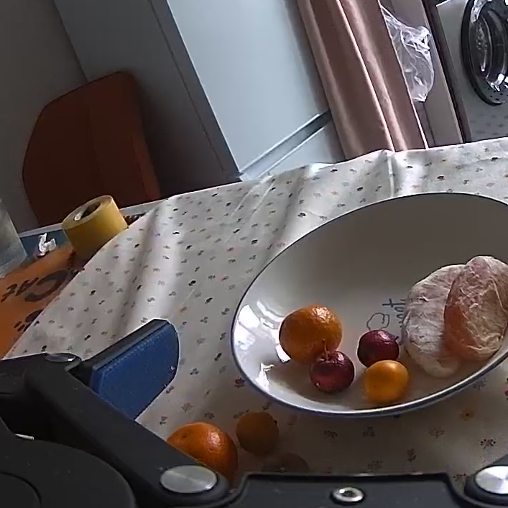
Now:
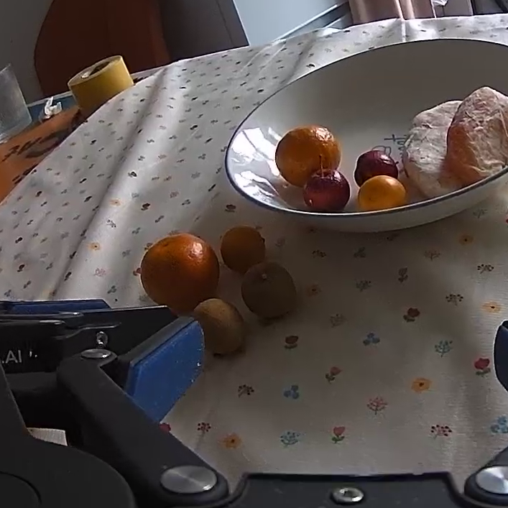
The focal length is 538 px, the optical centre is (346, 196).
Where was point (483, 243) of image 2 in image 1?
[484, 418]
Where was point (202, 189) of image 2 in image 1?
[208, 357]
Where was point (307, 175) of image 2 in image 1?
[312, 358]
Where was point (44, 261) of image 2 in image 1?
hidden
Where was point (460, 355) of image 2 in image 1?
out of view
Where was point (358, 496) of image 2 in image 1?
on the gripper
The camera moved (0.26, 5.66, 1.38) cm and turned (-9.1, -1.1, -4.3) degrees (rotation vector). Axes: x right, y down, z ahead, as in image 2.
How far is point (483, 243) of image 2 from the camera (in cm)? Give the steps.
Same point in image 1: (484, 418)
Lens distortion: too large to triangulate
Depth by eye ≈ 25.9 cm
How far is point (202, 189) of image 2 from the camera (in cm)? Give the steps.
Same point in image 1: (208, 357)
Lens distortion: too large to triangulate
Depth by eye ≈ 38.2 cm
